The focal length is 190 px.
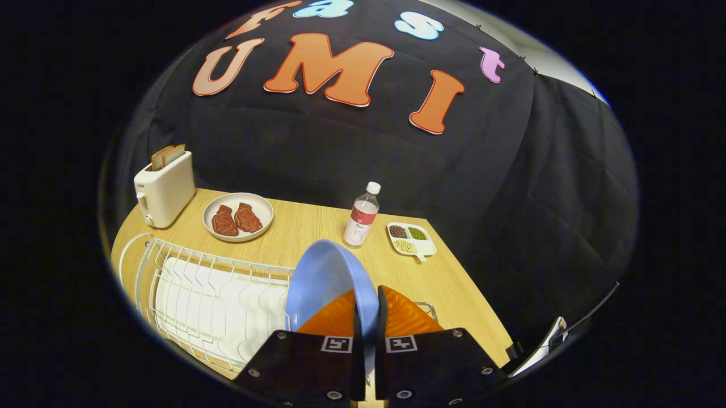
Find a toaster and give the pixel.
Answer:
[164,190]

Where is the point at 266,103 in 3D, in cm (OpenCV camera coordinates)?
(-31.1, -37.9, 41.0)

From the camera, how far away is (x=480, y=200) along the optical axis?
0.756 m

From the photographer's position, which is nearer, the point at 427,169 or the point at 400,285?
the point at 400,285

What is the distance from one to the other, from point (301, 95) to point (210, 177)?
0.471 metres

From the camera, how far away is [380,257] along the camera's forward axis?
0.448m

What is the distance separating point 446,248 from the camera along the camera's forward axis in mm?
565

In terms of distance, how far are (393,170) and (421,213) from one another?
269 mm

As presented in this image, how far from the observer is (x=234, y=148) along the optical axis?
468mm

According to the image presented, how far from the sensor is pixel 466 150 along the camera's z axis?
0.633 metres

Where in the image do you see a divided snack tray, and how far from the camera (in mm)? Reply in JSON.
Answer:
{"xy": [412, 238], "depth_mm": 530}

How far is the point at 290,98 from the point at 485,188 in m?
0.873

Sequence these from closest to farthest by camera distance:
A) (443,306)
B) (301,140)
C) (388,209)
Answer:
(443,306) < (301,140) < (388,209)

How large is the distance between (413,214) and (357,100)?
21.93 inches

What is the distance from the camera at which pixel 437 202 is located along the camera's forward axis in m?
0.759

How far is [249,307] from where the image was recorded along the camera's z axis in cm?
22.1

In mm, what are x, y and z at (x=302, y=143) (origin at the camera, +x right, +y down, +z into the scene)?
(-206, -245, 521)

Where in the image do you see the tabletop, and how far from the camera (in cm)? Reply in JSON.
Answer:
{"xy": [442, 283], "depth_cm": 40.8}

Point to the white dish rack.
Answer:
(199, 294)

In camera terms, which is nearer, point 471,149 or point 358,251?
point 358,251

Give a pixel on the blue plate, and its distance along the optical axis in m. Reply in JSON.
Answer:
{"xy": [326, 283], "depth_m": 0.209}

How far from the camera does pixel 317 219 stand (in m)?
0.521

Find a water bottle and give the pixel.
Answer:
[361, 216]
